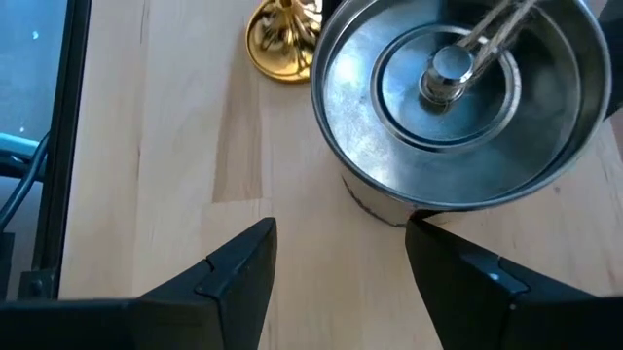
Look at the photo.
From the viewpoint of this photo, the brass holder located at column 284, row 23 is 7.2 inches away.
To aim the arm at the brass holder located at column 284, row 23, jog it 1.2 inches left and 2.9 inches up.
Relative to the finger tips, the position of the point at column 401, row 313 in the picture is lower.
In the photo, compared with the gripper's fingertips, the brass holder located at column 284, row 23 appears higher.
